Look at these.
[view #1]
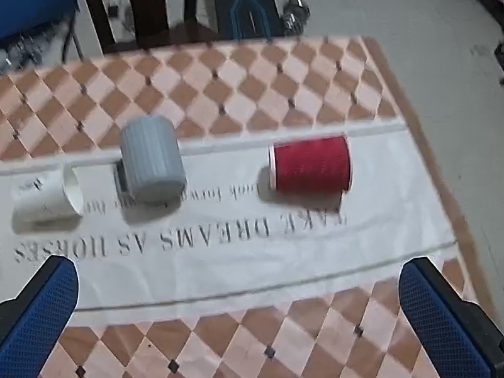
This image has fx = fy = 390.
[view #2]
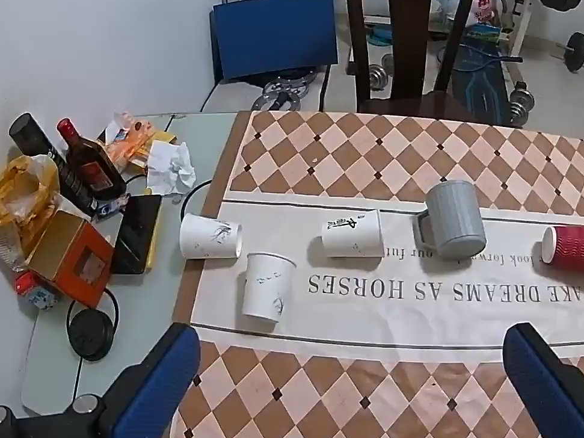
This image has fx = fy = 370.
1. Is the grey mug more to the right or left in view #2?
Right
